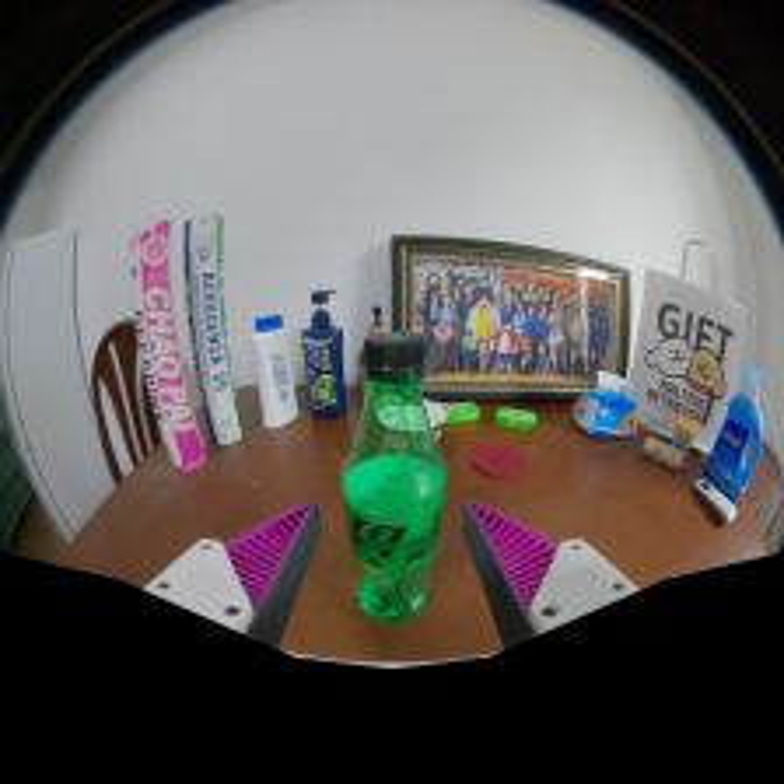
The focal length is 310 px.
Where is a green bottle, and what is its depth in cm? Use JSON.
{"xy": [393, 474], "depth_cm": 15.5}
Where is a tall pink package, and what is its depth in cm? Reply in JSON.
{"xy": [152, 313], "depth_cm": 31.1}
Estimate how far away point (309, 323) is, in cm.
69.6
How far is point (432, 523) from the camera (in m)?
0.17
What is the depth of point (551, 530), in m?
0.31
